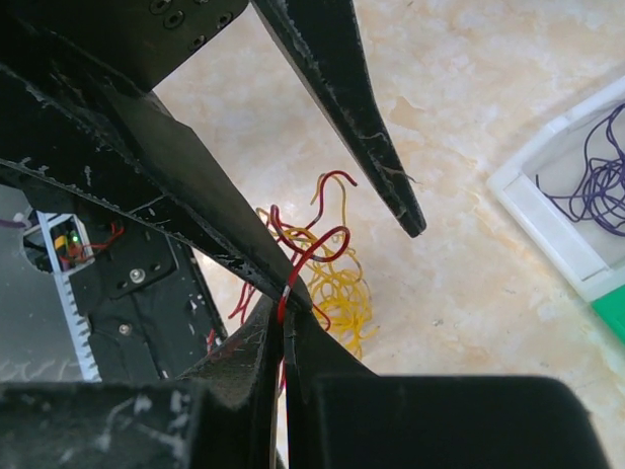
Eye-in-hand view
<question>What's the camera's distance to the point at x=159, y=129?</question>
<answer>roughly 10.3 cm</answer>
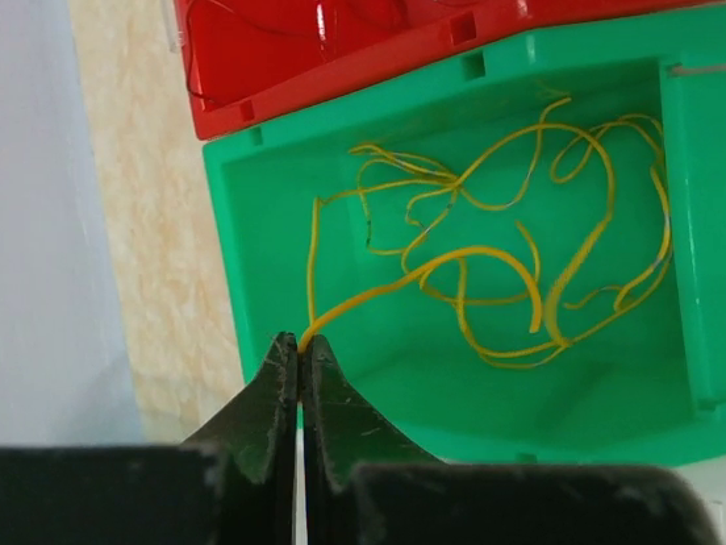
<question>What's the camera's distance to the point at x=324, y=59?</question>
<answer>roughly 26.8 cm</answer>
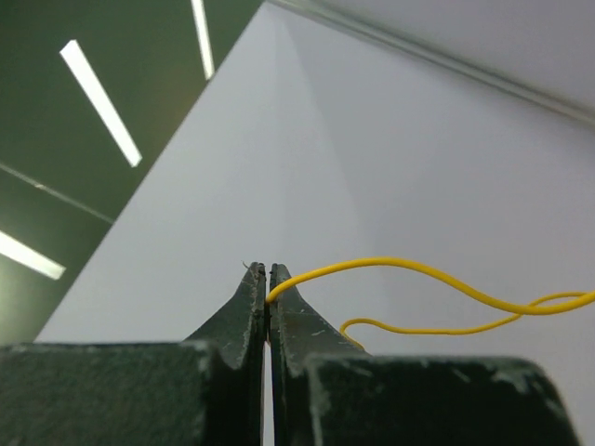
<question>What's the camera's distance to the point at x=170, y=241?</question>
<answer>roughly 75.8 cm</answer>
